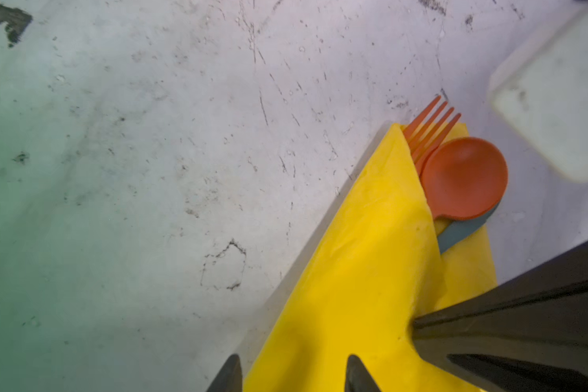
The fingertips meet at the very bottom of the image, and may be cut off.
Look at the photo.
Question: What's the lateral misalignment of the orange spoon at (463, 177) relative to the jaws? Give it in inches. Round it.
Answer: 4 in right.

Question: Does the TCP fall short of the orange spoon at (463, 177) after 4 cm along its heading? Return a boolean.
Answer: True

